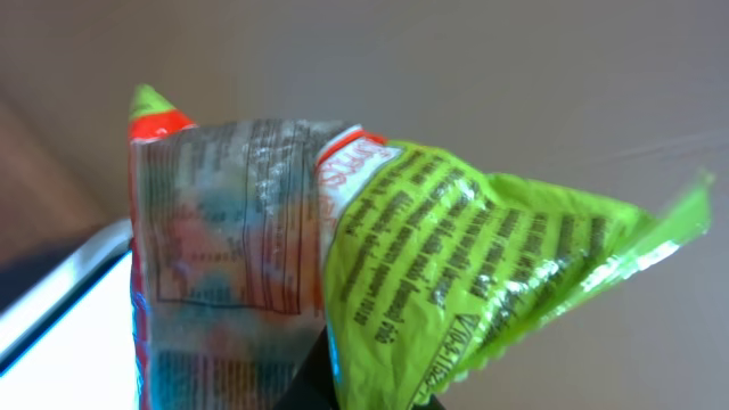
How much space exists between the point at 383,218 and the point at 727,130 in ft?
0.775

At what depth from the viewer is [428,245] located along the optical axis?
0.213ft

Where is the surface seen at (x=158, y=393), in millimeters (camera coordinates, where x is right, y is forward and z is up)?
(-50, 90, -47)

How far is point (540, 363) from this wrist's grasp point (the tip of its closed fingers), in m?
0.299

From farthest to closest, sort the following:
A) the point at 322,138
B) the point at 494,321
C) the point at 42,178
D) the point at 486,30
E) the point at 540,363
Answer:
the point at 540,363 → the point at 42,178 → the point at 486,30 → the point at 322,138 → the point at 494,321

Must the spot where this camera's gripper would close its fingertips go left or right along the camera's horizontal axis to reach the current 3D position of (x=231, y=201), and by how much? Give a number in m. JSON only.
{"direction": "left", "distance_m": 0.029}

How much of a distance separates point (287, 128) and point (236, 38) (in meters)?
0.120

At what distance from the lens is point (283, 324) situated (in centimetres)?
8.5

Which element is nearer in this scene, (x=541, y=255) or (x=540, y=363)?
(x=541, y=255)

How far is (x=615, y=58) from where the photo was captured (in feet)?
0.587

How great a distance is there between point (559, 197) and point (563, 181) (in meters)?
0.170

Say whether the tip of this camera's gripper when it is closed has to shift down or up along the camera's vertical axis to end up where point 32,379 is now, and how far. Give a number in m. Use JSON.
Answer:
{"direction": "down", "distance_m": 0.027}

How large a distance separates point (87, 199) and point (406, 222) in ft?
0.807

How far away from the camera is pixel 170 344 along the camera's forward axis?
0.296 feet

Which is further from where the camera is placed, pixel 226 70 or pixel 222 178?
pixel 226 70

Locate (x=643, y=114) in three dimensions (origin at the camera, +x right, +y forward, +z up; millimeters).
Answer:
(149, 193, 47)

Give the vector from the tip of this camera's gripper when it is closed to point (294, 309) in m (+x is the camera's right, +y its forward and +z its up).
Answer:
(-0.015, -0.011, 0.011)

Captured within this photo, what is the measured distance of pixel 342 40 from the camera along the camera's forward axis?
0.180m

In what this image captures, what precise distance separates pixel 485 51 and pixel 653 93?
91mm

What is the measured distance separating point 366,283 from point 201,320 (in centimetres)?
4.9

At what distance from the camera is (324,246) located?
70 millimetres

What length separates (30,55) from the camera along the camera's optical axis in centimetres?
18.5

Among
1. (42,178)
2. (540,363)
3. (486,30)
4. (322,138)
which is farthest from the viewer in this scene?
(540,363)

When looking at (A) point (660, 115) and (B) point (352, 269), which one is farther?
(A) point (660, 115)

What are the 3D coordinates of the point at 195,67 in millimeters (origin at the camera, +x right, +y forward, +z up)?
(-84, 187, 70)

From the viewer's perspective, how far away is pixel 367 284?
6.3 centimetres

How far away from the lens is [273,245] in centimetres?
8.3
